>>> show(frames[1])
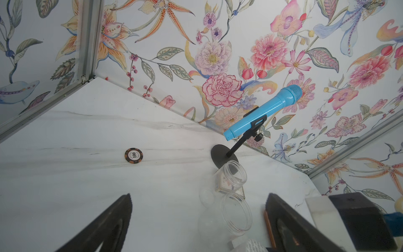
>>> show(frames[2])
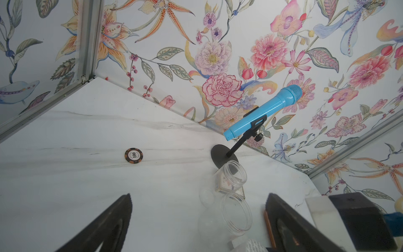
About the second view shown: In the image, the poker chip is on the left.
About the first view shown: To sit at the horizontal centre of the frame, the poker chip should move right.
